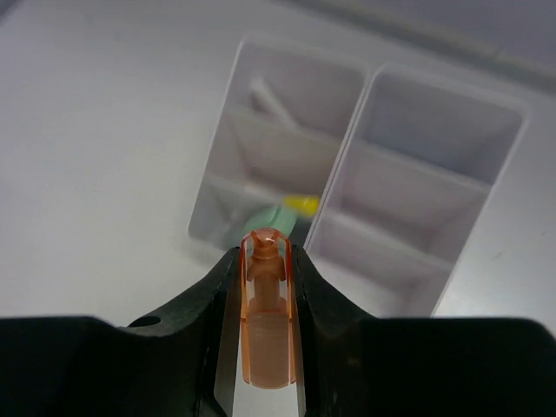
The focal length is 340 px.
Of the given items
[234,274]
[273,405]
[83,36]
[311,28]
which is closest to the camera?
[234,274]

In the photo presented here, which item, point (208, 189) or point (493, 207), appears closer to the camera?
point (208, 189)

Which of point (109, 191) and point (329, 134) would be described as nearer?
point (329, 134)

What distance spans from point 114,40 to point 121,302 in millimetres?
342

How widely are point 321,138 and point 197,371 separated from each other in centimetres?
19.2

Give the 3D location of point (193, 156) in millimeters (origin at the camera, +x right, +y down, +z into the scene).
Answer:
(-95, -59, 376)

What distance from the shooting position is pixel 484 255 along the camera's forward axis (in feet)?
0.992

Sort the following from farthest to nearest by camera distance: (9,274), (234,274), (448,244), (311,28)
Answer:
(311,28)
(9,274)
(448,244)
(234,274)

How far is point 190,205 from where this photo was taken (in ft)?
1.175

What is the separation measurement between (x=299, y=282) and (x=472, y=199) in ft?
0.552

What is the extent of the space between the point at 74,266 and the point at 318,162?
27.5 cm

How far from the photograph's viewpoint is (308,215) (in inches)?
9.43

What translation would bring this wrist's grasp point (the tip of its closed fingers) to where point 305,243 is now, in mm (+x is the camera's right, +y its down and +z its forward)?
(23, 3, 84)

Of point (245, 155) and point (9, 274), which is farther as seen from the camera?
point (9, 274)

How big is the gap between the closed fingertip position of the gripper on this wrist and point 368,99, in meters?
0.132

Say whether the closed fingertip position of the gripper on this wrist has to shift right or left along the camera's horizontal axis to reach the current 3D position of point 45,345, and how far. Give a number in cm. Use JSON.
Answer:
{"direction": "left", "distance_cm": 1.7}

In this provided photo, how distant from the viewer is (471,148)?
24.1 cm

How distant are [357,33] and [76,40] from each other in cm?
37.1

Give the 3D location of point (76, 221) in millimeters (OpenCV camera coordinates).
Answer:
(-220, 12, 369)

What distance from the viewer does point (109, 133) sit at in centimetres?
40.2

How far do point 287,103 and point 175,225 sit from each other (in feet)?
0.547

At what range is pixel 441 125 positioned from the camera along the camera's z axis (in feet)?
0.772

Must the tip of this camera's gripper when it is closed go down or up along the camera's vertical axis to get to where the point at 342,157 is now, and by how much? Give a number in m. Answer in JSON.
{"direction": "up", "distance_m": 0.054}

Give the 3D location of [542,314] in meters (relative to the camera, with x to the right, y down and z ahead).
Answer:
(0.218, 0.086, 0.282)

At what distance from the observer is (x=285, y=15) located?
1.390 ft

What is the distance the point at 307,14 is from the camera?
16.58 inches

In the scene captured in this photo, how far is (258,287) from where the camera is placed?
0.474ft
